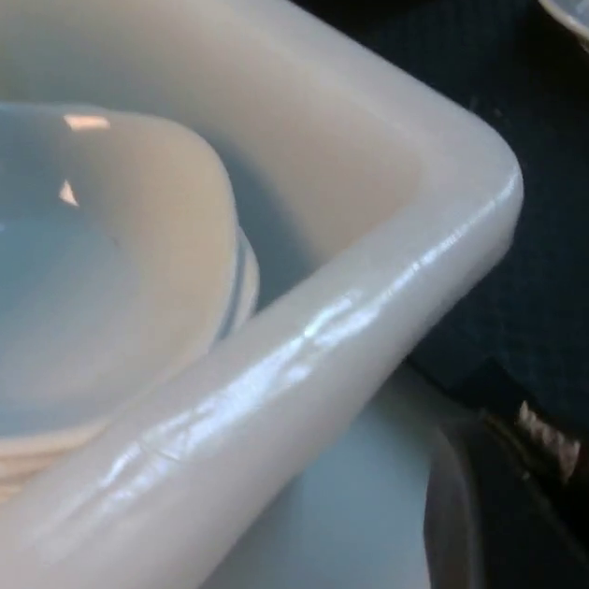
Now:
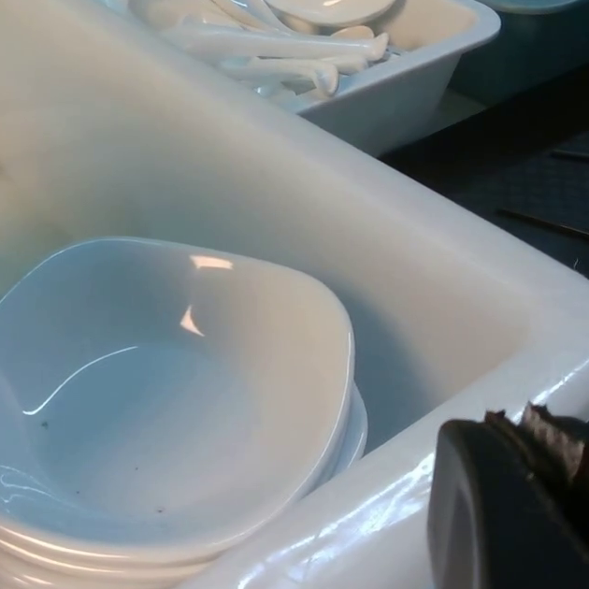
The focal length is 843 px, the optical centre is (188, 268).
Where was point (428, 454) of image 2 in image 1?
[315, 316]
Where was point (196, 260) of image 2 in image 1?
[72, 121]
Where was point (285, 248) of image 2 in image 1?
[174, 100]
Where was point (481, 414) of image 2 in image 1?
[371, 272]
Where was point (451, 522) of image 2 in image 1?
on the gripper
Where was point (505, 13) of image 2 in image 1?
out of view
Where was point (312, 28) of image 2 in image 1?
out of view
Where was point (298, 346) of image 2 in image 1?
[185, 206]
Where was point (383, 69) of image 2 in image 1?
out of view
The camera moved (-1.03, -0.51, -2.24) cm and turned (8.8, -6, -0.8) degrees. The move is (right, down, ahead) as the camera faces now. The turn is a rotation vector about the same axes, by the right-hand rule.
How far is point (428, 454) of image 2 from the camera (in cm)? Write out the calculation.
In image 1: (315, 316)
Lens distortion: small
Without the rotation = (315, 316) rotated by (-8.8, 6, 0.8) degrees = (409, 453)
Parallax in x = 409 - 428 = -19 px
Pixels from centre = 409 - 188 = 221 px
Depth = (focal length * move right - pixels from centre * move ahead) / parallax = (843 * (-1.03) - 221 * (-2.24)) / (-19) = (-868.29 - (-495.04)) / (-19) = -373.25 / (-19) = 19.6 cm
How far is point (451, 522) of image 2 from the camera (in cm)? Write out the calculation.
In image 1: it moves with the camera, so can't triangulate
Depth: about 10.8 cm
